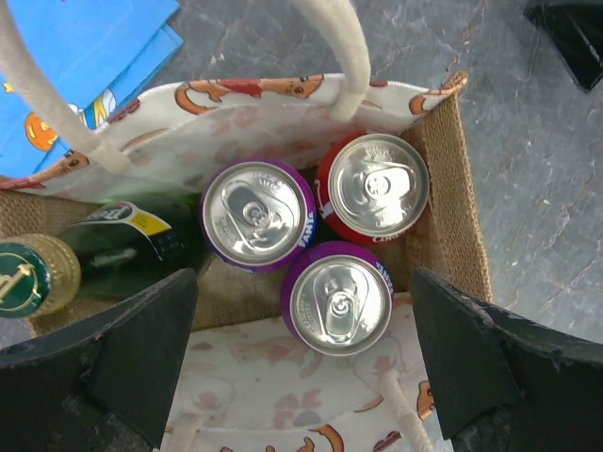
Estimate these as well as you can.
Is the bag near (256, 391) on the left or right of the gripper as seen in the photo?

left

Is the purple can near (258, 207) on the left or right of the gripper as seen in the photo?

left

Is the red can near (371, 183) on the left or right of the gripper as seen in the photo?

right

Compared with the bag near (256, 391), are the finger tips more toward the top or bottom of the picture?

Top

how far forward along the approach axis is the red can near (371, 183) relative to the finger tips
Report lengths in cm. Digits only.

5.9

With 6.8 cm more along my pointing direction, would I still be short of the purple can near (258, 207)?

No

